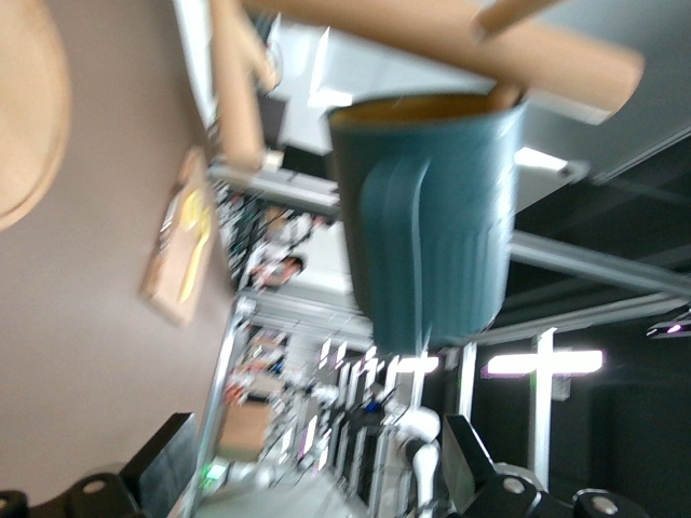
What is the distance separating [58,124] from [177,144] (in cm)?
30.8

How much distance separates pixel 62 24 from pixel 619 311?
130.6 centimetres

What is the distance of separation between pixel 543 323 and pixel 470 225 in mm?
1454

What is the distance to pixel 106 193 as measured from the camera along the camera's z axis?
0.400 m

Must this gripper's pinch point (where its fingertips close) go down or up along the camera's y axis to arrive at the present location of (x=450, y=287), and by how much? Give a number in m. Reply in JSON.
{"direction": "up", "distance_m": 0.052}

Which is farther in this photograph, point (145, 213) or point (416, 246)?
point (145, 213)

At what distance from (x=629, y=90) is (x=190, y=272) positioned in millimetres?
732

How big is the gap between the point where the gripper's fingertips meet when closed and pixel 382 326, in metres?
0.048

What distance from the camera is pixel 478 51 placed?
0.148 meters

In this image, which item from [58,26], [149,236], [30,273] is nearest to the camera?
[58,26]

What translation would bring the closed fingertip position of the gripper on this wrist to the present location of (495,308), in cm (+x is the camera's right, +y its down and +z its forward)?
(7.8, -4.2, 2.9)

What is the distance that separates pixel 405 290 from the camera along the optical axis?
173 millimetres

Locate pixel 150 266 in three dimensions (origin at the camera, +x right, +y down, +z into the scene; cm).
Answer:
(-27.8, 0.4, 58.5)

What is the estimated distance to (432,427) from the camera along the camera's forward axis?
1207 mm

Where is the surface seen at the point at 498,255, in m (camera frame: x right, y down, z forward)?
(0.064, -0.004, 0.180)

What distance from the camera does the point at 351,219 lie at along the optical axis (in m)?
0.177

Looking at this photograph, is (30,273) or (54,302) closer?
(30,273)

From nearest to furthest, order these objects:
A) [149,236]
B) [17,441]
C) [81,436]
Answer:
[17,441] < [81,436] < [149,236]

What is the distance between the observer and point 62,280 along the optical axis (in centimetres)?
35.5

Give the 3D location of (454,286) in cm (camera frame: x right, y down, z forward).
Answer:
(4.5, 1.0, 17.8)

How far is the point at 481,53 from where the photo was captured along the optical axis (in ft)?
0.489

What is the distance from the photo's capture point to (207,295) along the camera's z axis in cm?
113.9

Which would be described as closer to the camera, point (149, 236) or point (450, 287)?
point (450, 287)

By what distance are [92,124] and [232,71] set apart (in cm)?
25.5

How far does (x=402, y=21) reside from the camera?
0.144 metres

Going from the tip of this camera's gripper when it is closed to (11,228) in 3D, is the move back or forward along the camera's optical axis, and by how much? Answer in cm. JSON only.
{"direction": "forward", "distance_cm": 11.1}

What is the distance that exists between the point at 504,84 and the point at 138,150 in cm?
41.7
